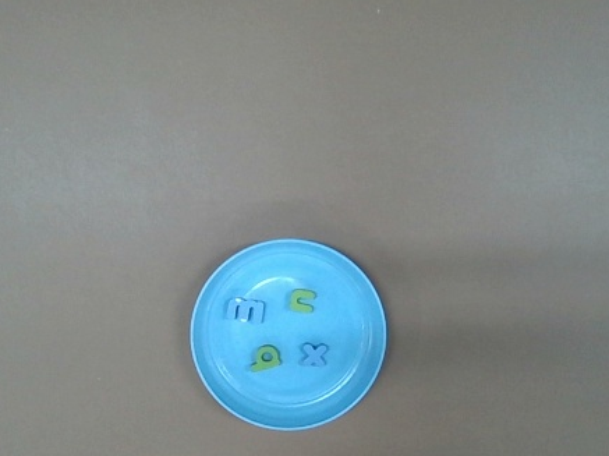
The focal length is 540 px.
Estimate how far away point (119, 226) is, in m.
0.56
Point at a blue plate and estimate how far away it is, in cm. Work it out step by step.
Position in the image: (287, 324)
Edges: (191, 335), (385, 335)
Span in pixels = 385 − 191 = 194 px
True span ≈ 19.9 cm
Distance = focal length × true span / span in pixels = 540 × 19.9 / 194 = 55.4 cm
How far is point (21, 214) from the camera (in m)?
0.56
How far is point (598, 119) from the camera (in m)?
0.55
